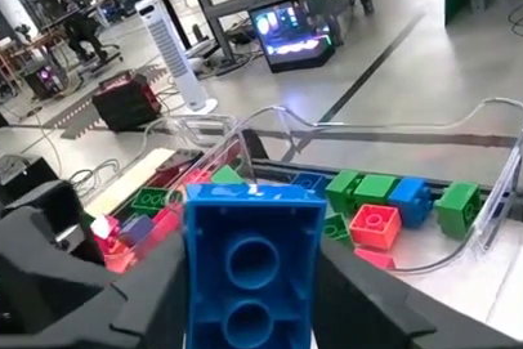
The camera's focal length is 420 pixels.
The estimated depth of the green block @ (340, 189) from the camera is 40.5 cm.
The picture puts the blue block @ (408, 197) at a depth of 35.5 cm.
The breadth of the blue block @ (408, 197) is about 3.0 cm.
